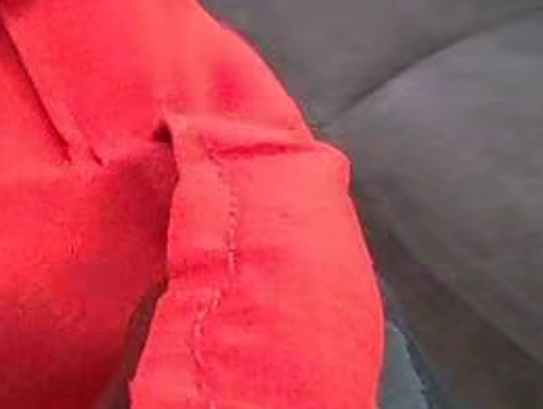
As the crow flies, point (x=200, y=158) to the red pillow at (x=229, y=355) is 1.1 inches.
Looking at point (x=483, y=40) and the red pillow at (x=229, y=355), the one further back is point (x=483, y=40).
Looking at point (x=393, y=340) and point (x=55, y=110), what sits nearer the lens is point (x=393, y=340).
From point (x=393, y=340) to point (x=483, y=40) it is 34.6 inches.
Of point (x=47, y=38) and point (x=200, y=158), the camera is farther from point (x=47, y=38).
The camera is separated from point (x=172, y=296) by 2.7 inches.
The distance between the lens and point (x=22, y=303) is 3.9 inches.
